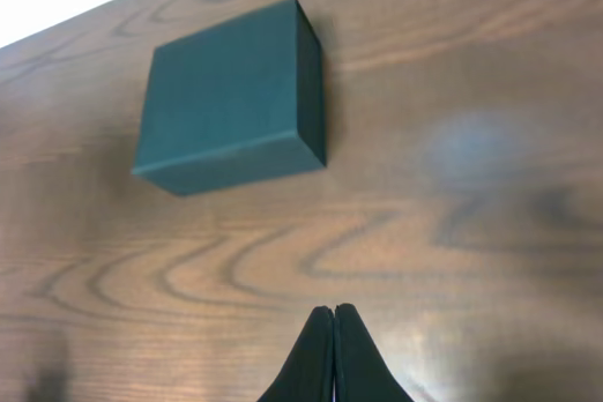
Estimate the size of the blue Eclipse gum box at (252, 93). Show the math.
Real size ≈ 21.3 cm
Edges: (142, 116), (321, 80)
Apparent size = √((321 - 142)² + (116 - 80)²) = 183 px
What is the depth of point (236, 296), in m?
0.41
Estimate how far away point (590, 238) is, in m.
0.31
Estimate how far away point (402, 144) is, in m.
0.40
